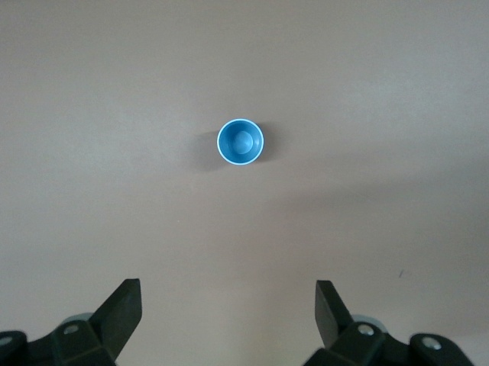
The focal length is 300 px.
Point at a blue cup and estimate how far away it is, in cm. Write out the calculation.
Position in the image: (240, 137)
Edge pixels: (217, 141), (263, 141)
Size in the image = 263 − 217 = 46 px
Real size ≈ 8.5 cm
Distance = focal length × real size ÷ size in the image = 300 × 8.5 ÷ 46 = 55.4 cm
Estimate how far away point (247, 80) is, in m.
0.588
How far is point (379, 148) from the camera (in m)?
0.609
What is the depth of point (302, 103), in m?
0.595
